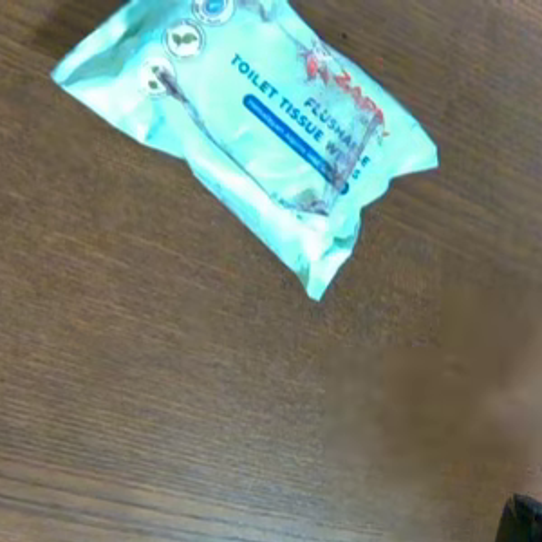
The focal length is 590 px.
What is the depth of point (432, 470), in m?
0.273
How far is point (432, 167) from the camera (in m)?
0.235
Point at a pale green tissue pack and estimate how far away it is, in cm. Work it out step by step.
Pixel: (212, 74)
Edge pixels: (197, 174), (314, 35)
Apparent span = √((314 - 197)² + (174 - 35)²) = 182 px
True span ≈ 6.2 cm
Depth = focal length × true span / apparent span = 590 × 6.2 / 182 = 20.1 cm
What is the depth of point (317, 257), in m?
0.225
